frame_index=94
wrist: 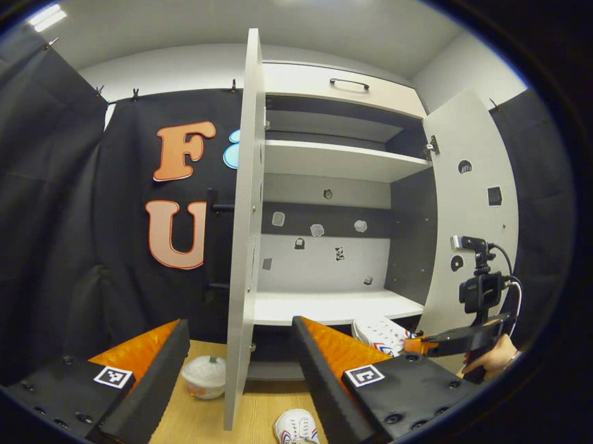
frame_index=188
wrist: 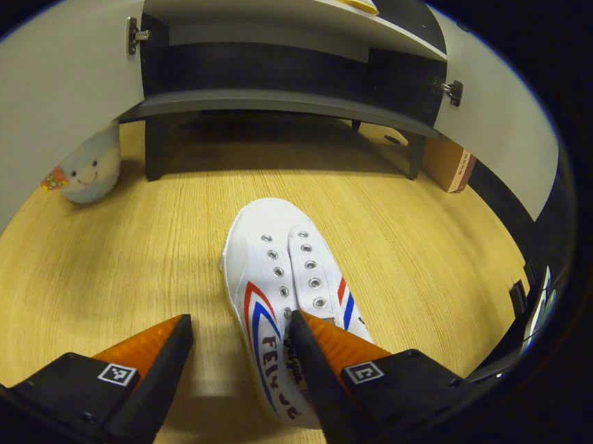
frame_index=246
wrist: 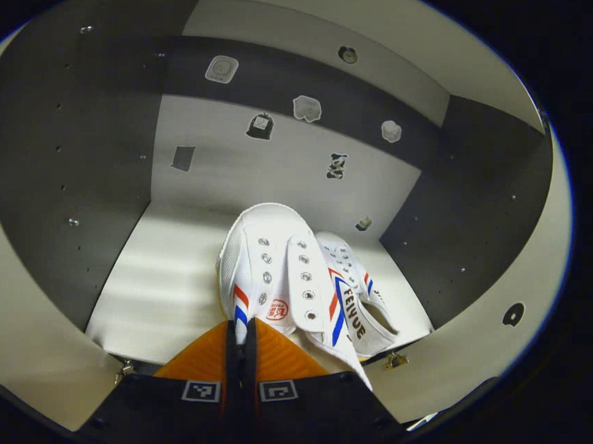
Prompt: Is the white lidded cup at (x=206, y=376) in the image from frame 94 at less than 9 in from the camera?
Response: no

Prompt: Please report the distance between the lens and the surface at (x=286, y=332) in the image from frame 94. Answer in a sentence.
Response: The depth is 27.2 in.

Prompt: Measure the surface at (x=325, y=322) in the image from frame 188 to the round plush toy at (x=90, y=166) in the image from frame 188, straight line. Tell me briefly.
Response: Around 11.5 in.

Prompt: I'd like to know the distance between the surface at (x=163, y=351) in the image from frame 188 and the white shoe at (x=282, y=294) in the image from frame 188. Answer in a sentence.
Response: They're about 3.6 in apart.

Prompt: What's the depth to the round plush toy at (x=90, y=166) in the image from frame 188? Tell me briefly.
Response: Somewhere near 6.3 in.

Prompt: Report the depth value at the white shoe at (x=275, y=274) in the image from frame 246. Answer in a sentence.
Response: The camera is 6.4 in from the white shoe at (x=275, y=274) in the image from frame 246.

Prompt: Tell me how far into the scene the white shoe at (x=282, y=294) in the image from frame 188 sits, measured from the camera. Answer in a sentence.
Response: I'd estimate 6.0 in.

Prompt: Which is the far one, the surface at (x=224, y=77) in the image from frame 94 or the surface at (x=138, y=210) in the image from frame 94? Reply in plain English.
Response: The surface at (x=224, y=77) in the image from frame 94, by depth.

